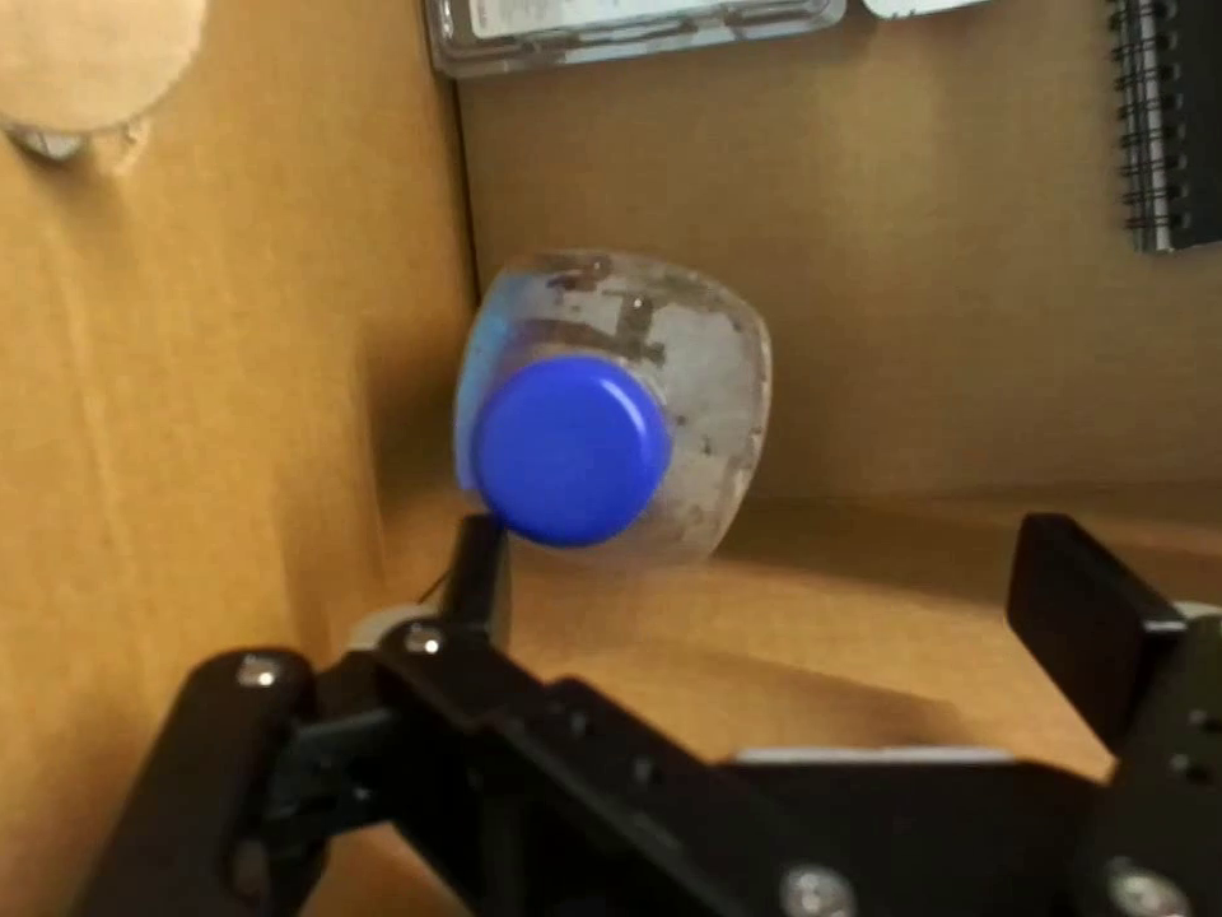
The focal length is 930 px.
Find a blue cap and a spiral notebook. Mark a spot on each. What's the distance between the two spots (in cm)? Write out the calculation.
Blue cap: pixel (570, 437), depth ≈ 14.3 cm
Spiral notebook: pixel (1199, 199), depth ≈ 27.3 cm
Offset in the image plane ≈ 19.5 cm
Depth offset = 27.3 - 14.3 = 13.0 cm
Straight-line distance = √(offset in the image plane² + depth offset²) = √(19.5² + 13.0²) = 23.4 cm
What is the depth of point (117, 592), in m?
0.133
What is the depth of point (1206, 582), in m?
0.210
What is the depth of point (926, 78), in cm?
28.3
